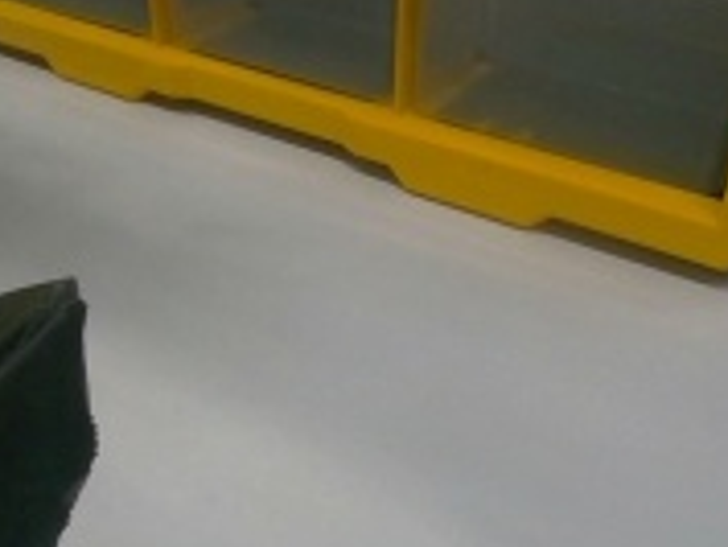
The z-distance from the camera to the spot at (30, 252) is 30 cm.
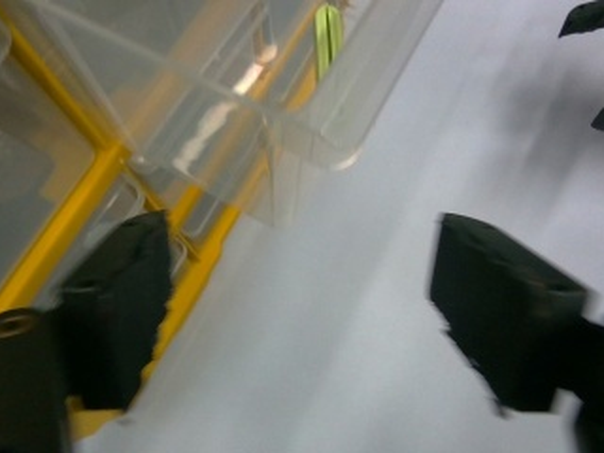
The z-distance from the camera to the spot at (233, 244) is 37 cm.
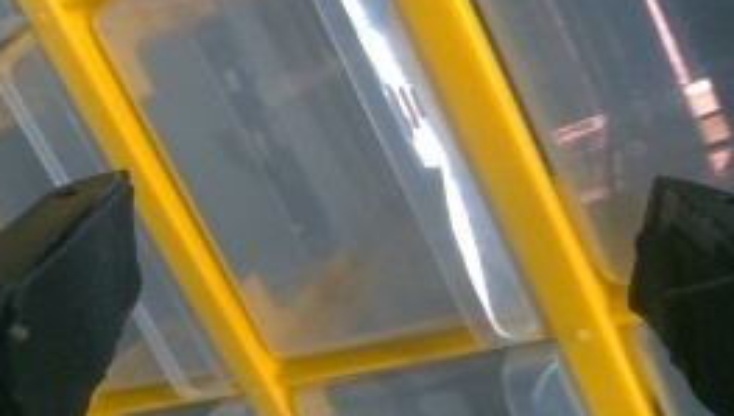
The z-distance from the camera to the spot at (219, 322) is 18 cm.
